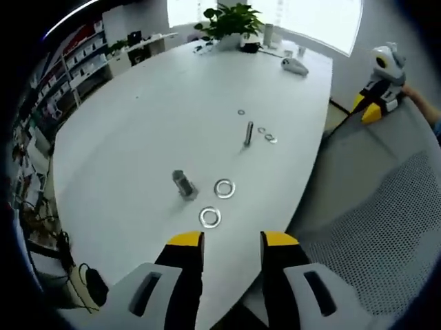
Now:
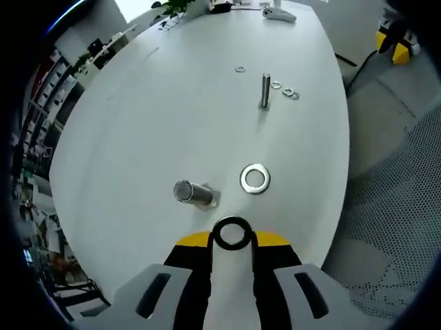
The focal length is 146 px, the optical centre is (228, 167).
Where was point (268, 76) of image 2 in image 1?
[251, 124]
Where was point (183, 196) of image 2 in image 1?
[177, 176]
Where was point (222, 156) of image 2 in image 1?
[207, 169]
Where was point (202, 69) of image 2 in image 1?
[214, 103]
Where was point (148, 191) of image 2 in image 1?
[148, 177]
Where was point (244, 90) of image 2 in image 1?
[237, 128]
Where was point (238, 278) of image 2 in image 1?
hidden
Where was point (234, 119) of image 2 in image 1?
[223, 147]
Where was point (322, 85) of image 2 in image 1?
[300, 136]
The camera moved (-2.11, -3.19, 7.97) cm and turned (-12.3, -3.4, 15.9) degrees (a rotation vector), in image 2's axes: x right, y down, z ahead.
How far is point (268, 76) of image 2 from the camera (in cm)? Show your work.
Match in image 1: (251, 124)
Lens distortion: too large to triangulate
Depth ≈ 14.2 cm
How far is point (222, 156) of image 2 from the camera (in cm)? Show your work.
Match in image 1: (207, 169)
Lens distortion: small
Corrected for the turn = (207, 169) rotated by (12.3, 3.4, -15.9) degrees = (212, 142)
Disparity in y = 142 − 156 = -14 px
Pixels from centre = 142 − 167 = -25 px
Depth = (focal length × move down − pixels from centre × move ahead) ÷ disparity = (146 × (-3.19) − (-25) × 7.97) ÷ (-14) = (-465.74 − (-199.25)) ÷ (-14) = -266.49 ÷ (-14) = 19.0 cm
